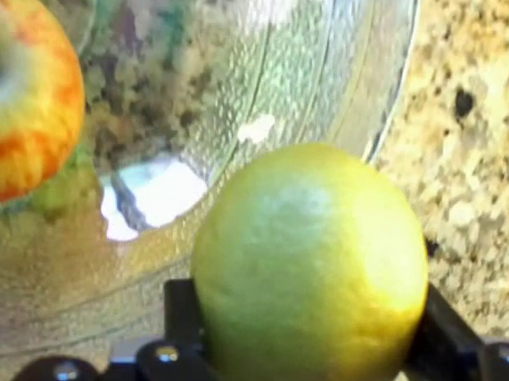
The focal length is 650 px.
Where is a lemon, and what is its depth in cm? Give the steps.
Location: (310, 282)
Opposite edges: (209, 214), (406, 354)
Size in the image = √((406 - 209)² + (354 - 214)²) = 242 px
Actual size ≈ 5.4 cm
Depth = focal length · actual size / size in the image = 650 · 5.4 / 242 = 14.5 cm
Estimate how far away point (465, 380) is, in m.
0.130
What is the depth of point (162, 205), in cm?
33.4
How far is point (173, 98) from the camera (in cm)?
32.5
